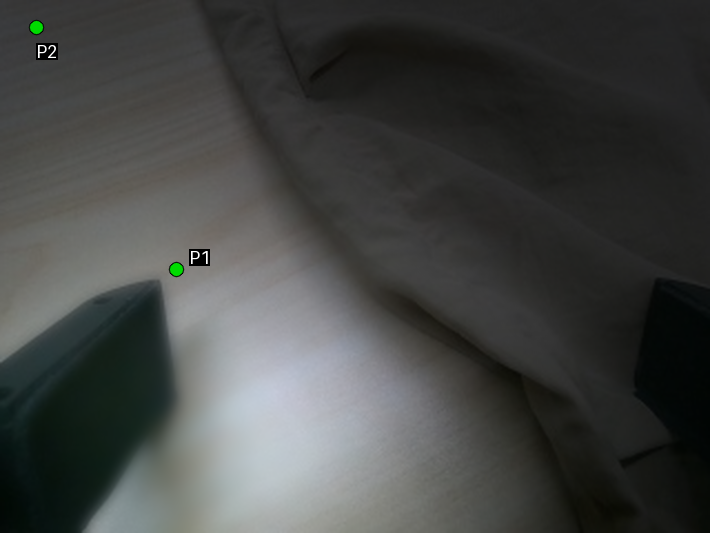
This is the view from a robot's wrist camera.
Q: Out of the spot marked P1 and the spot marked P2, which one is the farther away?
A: the spot marked P2
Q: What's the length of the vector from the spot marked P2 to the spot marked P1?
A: 10.0 cm
